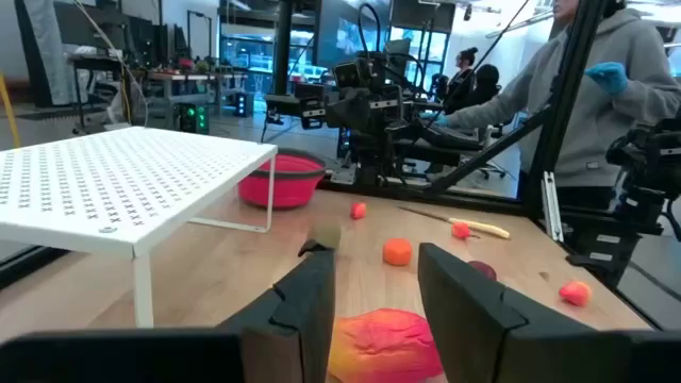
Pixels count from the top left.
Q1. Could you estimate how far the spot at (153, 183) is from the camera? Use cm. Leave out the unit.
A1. 29.5

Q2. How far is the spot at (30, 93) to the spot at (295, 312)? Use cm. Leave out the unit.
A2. 604.8

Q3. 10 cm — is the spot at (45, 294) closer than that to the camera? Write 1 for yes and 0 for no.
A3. 0

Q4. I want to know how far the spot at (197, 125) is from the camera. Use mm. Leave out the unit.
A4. 4470

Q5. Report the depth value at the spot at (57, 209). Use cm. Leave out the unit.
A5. 23.1

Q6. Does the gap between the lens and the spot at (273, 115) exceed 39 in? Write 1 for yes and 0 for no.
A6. 1

